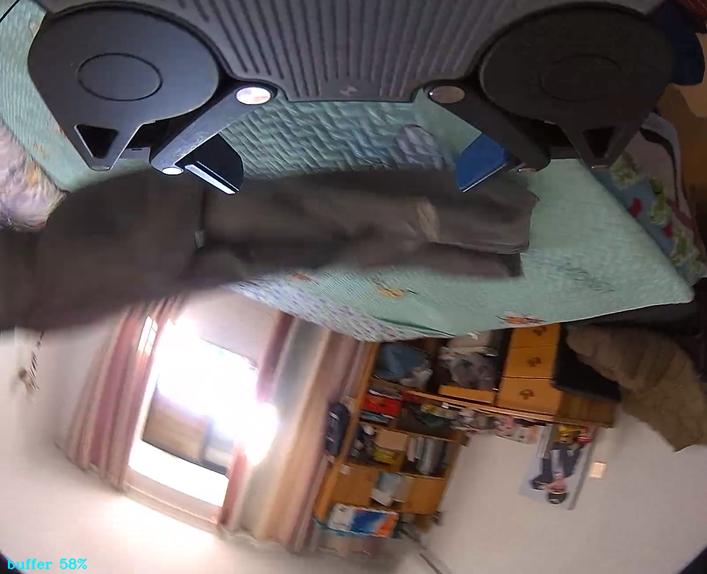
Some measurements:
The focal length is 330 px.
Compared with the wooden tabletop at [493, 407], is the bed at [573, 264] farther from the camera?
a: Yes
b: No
b: No
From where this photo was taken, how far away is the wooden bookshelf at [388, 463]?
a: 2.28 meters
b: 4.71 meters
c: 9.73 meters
a: 2.28 meters
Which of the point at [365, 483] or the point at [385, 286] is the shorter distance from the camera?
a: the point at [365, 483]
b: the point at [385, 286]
b: the point at [385, 286]
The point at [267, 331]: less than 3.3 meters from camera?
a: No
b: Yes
b: Yes
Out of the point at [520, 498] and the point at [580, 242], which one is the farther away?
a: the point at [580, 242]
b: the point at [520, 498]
b: the point at [520, 498]
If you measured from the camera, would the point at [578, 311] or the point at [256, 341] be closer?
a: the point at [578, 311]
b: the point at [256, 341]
a: the point at [578, 311]
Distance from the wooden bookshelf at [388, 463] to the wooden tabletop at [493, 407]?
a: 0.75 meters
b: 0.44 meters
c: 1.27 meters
c: 1.27 meters
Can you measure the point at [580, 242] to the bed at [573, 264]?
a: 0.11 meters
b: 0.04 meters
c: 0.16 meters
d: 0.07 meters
d: 0.07 meters
